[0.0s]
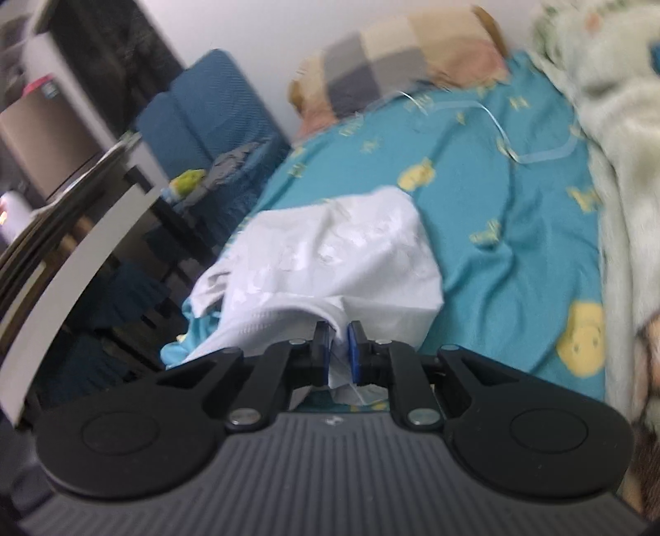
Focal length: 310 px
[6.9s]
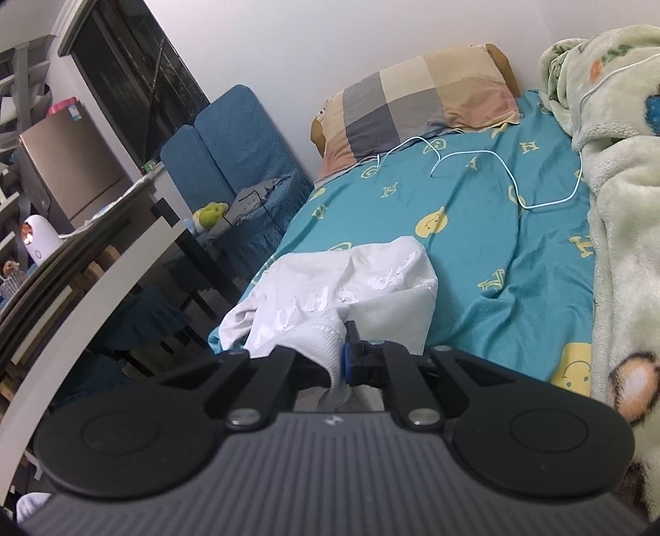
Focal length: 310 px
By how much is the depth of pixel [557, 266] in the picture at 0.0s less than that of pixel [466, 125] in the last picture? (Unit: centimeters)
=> 52.9 cm
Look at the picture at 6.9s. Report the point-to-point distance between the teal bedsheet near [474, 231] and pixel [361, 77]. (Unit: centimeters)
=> about 97.1 cm
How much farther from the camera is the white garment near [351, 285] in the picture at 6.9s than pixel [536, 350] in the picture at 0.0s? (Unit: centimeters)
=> 21.2 cm
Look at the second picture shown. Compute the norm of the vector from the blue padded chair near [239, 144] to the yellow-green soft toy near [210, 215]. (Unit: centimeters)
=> about 38.5 cm
